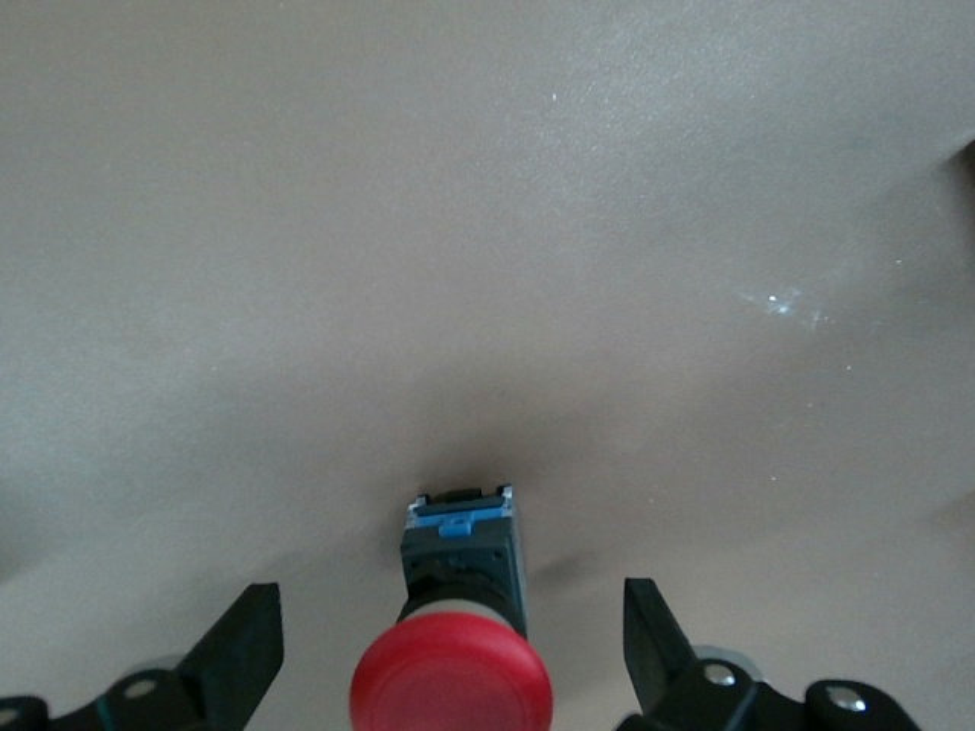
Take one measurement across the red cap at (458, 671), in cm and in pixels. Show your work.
Real span ≈ 3.6 cm
Opposite edges: (357, 671), (546, 671)
Apparent span = 546 − 357 = 189 px
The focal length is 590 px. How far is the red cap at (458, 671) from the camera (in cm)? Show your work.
Distance = focal length × real span ÷ apparent span = 590 × 3.6 ÷ 189 = 11.2 cm
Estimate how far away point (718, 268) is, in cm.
17.0
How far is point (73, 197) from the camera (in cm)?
16.5
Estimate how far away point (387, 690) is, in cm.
10.7
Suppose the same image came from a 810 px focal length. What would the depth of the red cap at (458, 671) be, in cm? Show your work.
Distance = focal length × real span ÷ apparent span = 810 × 3.6 ÷ 189 = 15.4 cm
